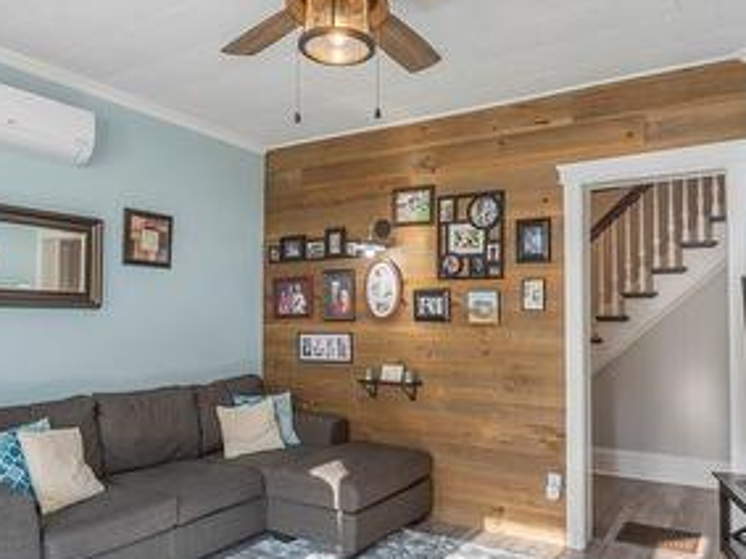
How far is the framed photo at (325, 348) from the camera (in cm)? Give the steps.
Endpoints: (297, 348), (352, 348)
Real span ≈ 39.8 cm
Apparent span = 352 - 297 = 55 px
Focal length ≈ 610 px
Distance = focal length × real span / apparent span = 610 × 39.8 / 55 = 441.4 cm
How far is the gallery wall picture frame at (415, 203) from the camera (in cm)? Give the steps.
Endpoints: (391, 205), (435, 205)
Real span ≈ 28.7 cm
Apparent span = 435 - 391 = 44 px
Distance = focal length × real span / apparent span = 610 × 28.7 / 44 = 397.9 cm
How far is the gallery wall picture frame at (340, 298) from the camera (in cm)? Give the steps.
Endpoints: (338, 268), (338, 321)
Real span ≈ 37.0 cm
Apparent span = 321 - 268 = 53 px
Distance = focal length × real span / apparent span = 610 × 37.0 / 53 = 425.8 cm
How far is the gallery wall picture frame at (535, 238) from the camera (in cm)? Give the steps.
Endpoints: (533, 218), (533, 263)
Real span ≈ 26.7 cm
Apparent span = 263 - 218 = 45 px
Distance = focal length × real span / apparent span = 610 × 26.7 / 45 = 361.9 cm
